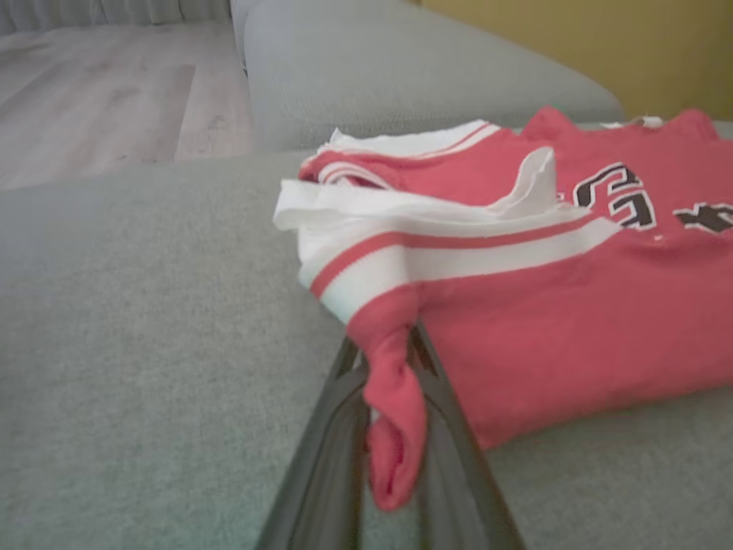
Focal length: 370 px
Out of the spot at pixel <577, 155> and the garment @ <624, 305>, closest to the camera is the garment @ <624, 305>.
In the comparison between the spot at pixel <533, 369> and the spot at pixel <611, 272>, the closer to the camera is the spot at pixel <533, 369>.
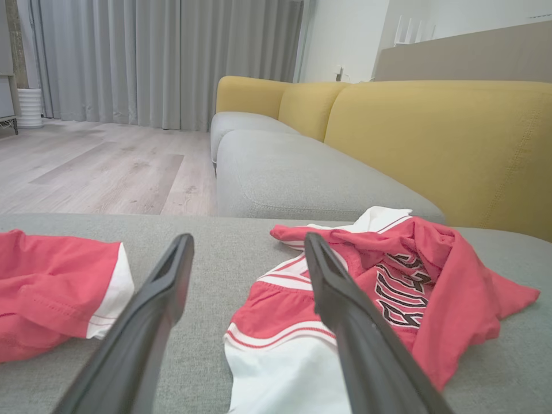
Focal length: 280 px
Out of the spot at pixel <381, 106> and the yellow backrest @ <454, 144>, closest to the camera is the yellow backrest @ <454, 144>.
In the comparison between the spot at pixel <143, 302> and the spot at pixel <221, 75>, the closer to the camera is the spot at pixel <143, 302>.
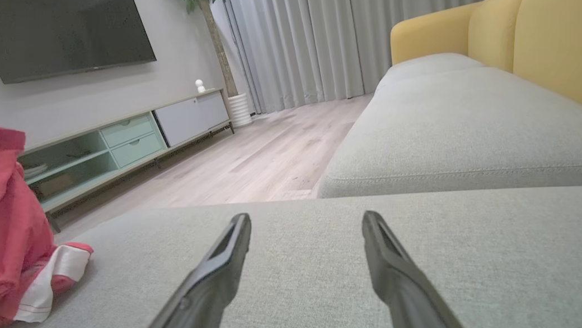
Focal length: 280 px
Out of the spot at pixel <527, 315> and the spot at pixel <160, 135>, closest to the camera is the spot at pixel <527, 315>.
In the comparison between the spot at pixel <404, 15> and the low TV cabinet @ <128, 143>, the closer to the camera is the low TV cabinet @ <128, 143>.
